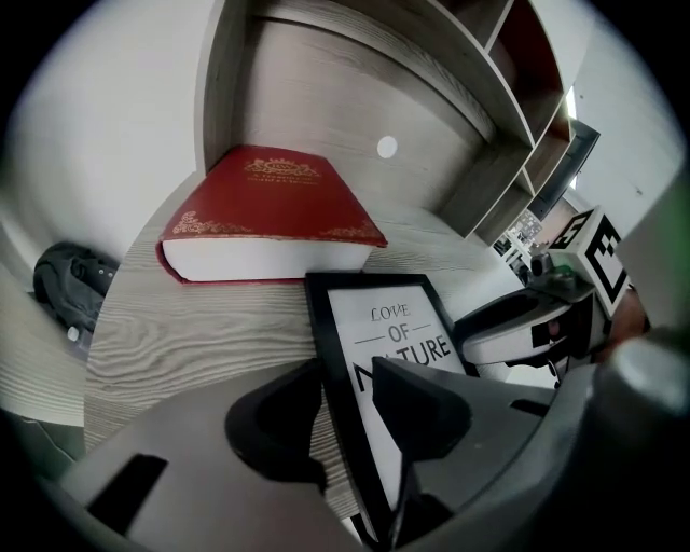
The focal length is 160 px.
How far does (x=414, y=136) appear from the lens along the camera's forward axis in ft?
0.915

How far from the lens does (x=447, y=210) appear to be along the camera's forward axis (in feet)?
1.529

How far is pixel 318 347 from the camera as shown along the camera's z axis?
11.0 centimetres

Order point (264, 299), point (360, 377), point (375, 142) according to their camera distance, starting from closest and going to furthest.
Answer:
point (360, 377)
point (264, 299)
point (375, 142)

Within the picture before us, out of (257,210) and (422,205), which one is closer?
(257,210)

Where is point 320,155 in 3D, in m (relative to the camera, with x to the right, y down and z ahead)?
(-0.045, -0.244, 0.281)

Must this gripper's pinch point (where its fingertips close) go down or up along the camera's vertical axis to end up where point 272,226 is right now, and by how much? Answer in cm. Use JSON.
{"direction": "up", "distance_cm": 8.9}

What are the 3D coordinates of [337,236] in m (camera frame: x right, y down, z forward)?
(-0.004, -0.031, 0.122)

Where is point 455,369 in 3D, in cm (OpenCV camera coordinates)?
(11.8, 9.7, 13.8)

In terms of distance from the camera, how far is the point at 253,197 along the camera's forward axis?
127 millimetres

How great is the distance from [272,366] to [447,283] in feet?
0.857

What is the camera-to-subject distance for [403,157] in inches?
12.59

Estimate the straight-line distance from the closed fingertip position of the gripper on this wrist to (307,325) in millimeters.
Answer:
42

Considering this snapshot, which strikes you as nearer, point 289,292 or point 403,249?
point 289,292

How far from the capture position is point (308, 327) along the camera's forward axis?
12.3cm

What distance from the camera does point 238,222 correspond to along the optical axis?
0.100 meters

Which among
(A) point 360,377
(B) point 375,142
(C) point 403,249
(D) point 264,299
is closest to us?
(A) point 360,377

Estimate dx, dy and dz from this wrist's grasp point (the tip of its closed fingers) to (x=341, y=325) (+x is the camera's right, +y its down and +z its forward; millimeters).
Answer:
(-10, -15, 17)

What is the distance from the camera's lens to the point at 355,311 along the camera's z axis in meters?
0.139

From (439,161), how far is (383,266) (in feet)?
1.246

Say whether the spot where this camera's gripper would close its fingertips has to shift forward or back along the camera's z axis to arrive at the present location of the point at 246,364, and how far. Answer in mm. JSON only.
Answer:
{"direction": "back", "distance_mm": 18}

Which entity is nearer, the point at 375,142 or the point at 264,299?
the point at 264,299

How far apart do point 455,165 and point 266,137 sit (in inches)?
18.83

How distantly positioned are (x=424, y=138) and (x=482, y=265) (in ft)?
1.144

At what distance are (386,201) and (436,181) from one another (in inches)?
7.16

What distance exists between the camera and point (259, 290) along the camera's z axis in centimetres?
12.7

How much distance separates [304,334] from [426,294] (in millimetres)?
146
